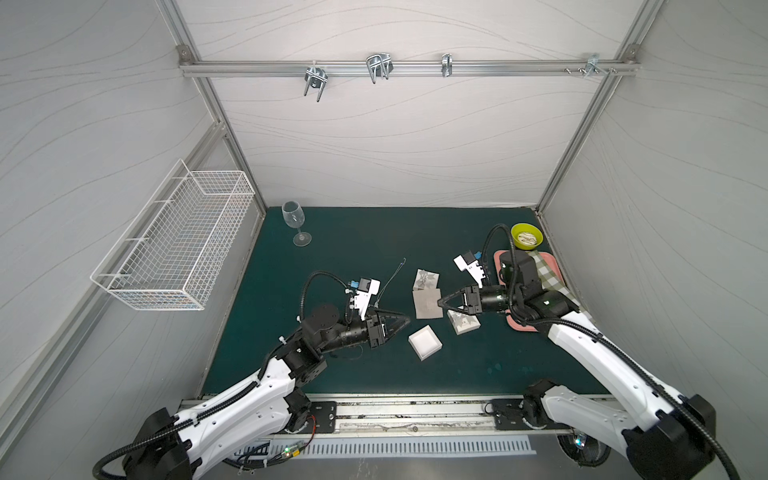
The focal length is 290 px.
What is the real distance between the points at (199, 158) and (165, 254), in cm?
28.8
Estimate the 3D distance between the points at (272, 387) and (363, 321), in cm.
20.6
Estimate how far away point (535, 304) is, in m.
0.564
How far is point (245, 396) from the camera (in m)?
0.491
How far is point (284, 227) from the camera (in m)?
1.037
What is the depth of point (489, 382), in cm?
82.6
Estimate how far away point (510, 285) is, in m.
0.598
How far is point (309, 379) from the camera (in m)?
0.572
